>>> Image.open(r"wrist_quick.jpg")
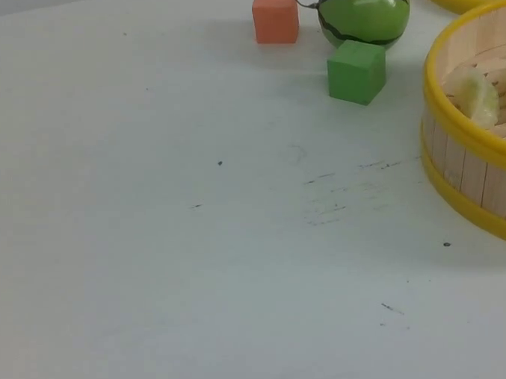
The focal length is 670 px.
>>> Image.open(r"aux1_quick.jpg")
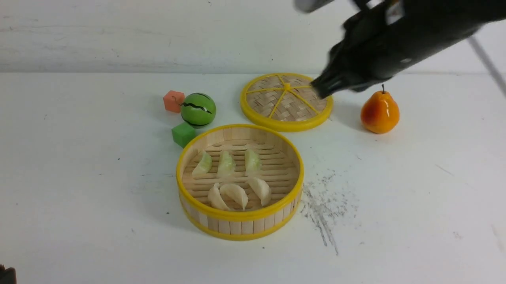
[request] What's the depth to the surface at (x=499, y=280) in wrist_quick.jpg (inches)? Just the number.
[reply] 14.8
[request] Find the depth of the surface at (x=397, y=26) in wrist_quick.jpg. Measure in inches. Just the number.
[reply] 21.5
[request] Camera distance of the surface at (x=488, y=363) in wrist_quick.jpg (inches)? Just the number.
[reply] 13.2
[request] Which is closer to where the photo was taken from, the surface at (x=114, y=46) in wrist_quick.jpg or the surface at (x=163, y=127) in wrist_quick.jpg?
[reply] surface at (x=163, y=127) in wrist_quick.jpg
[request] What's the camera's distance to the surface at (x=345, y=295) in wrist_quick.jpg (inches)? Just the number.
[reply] 15.1
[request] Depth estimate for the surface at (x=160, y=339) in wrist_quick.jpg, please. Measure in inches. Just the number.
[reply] 14.9
